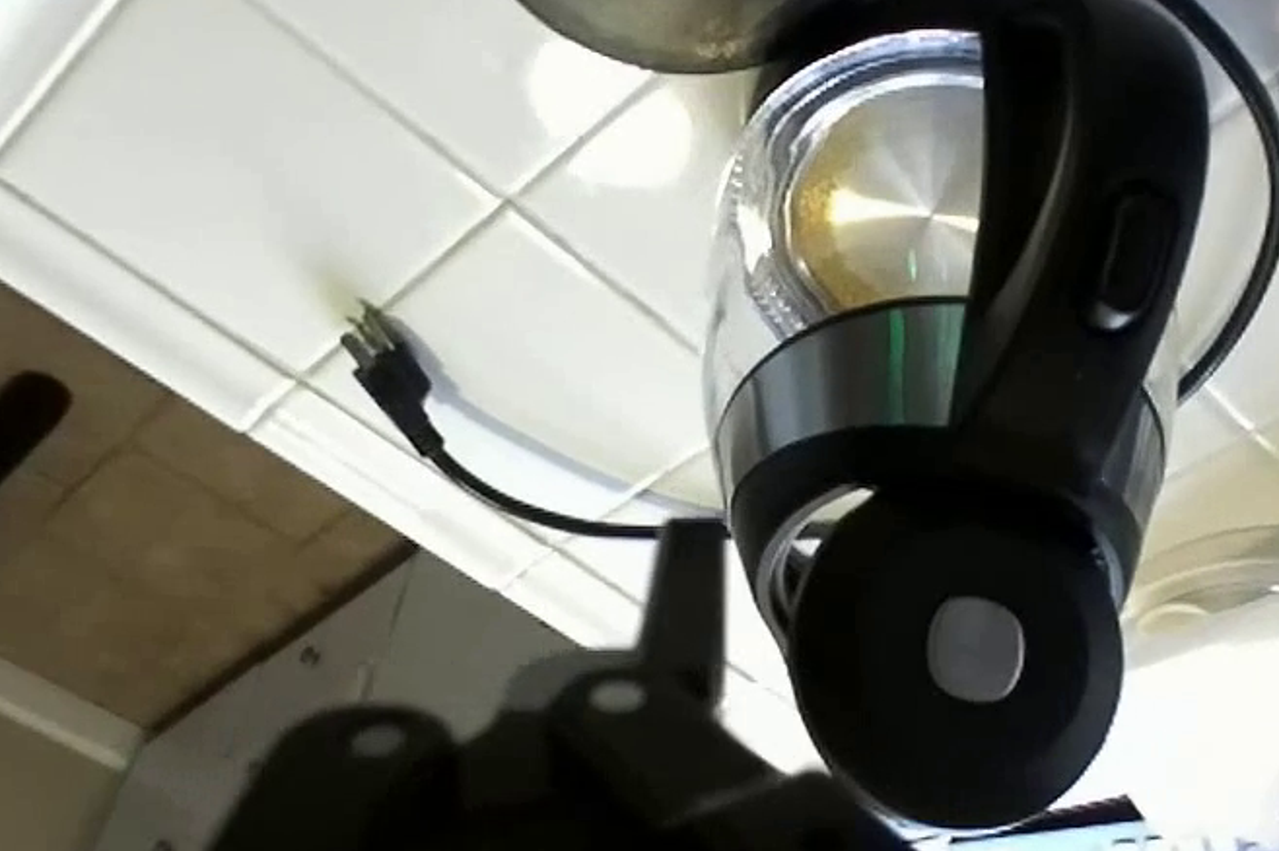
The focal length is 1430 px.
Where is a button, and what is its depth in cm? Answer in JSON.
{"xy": [1138, 253], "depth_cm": 35.1}
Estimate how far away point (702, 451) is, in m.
0.678
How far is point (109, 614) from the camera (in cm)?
238.3
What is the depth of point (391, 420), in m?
0.641
